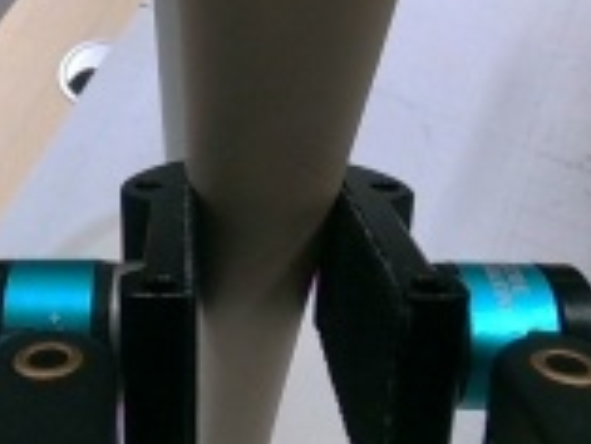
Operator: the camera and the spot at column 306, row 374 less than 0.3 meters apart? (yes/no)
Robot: No.
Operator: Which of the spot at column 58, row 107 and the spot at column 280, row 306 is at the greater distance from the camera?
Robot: The spot at column 58, row 107.
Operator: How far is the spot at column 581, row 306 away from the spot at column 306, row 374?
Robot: ~0.335 meters.
